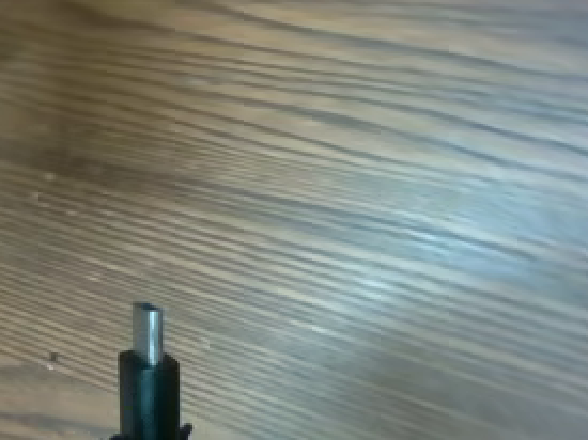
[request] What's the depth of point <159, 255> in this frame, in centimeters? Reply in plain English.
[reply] Measured from the camera, point <159, 255> is 27.2 cm away.
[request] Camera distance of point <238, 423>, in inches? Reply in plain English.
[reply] The estimated depth of point <238, 423> from the camera is 10.2 in.
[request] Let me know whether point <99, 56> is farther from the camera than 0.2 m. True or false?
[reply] True.
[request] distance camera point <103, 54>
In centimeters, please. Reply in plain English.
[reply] Point <103, 54> sits 28.8 cm from the camera.
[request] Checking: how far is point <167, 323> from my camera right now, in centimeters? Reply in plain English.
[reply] The depth of point <167, 323> is 26.8 cm.
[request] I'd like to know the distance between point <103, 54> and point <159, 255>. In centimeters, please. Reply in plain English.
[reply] distance from point <103, 54> to point <159, 255> is roughly 9.1 cm
